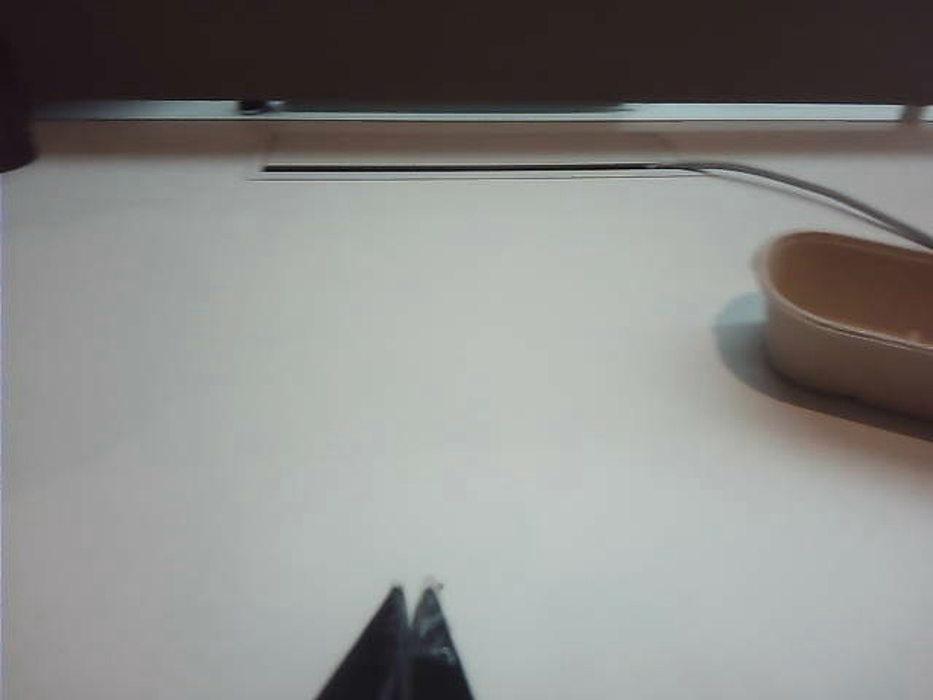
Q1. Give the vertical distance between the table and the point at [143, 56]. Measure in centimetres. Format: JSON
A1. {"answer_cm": 5.8}

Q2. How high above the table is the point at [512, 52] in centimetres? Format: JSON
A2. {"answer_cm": 6.5}

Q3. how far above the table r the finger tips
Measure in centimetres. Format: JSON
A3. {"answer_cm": 12.2}

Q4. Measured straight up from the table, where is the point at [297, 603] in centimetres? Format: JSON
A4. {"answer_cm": 0.0}

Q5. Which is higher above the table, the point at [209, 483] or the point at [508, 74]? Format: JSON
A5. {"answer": "point at [508, 74]"}

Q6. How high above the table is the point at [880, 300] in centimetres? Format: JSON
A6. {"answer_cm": 2.0}

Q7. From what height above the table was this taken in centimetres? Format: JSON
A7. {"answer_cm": 21.0}

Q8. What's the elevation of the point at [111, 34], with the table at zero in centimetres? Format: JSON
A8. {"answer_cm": 7.6}

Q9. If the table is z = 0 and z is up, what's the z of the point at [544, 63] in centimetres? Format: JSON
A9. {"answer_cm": 5.6}

